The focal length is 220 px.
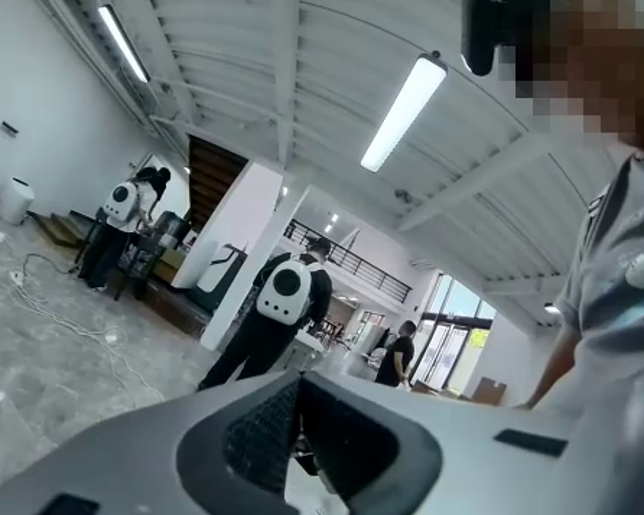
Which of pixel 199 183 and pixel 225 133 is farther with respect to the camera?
pixel 199 183

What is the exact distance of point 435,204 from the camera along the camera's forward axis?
2.340m

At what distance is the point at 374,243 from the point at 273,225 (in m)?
2.721

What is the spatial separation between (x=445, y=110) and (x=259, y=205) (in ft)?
10.059

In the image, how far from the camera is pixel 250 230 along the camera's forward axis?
3.771 m

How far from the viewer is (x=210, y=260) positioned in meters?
3.162

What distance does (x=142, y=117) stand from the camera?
2.850m

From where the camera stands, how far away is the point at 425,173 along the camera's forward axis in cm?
219.0

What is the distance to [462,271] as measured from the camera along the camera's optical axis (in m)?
3.279

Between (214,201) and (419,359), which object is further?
(419,359)

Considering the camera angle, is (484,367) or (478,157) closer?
(478,157)

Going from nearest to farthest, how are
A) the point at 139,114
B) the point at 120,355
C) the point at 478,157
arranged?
the point at 120,355, the point at 478,157, the point at 139,114

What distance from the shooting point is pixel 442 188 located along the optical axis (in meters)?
2.231

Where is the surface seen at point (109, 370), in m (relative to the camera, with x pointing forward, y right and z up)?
(1.007, -1.481, -0.794)

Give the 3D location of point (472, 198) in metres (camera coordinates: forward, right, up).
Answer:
(2.087, 1.588, 0.625)

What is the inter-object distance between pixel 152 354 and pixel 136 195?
166.7 centimetres

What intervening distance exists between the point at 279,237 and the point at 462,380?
5.160m

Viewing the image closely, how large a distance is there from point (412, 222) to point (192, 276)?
3215 mm

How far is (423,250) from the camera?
3.239 m

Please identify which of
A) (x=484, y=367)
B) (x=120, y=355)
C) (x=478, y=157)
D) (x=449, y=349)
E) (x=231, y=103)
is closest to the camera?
(x=120, y=355)

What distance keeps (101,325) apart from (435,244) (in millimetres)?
4261

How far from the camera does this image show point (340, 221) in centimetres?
479.6

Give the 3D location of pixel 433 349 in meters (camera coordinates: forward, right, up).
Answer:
(5.061, 2.868, -2.284)
